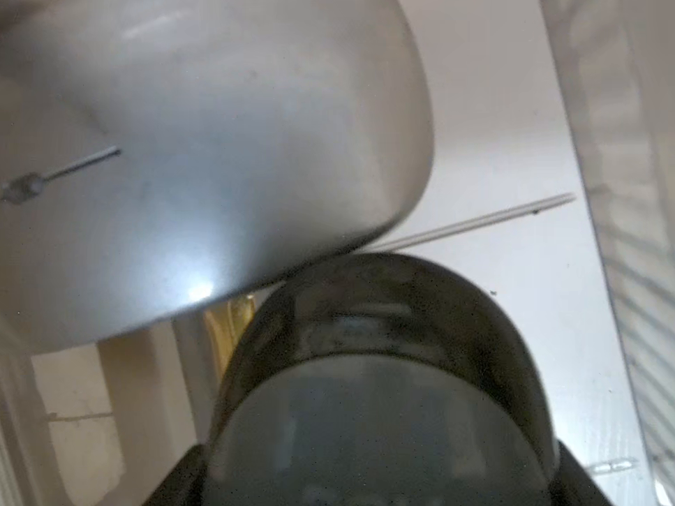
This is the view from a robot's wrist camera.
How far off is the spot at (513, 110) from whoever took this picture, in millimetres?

roughly 230mm

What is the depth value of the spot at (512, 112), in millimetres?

roughly 230mm

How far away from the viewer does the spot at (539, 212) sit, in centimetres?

roughly 23.6cm

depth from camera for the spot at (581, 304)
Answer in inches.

roughly 9.4in

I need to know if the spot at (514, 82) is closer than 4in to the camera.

no

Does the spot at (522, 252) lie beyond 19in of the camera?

no

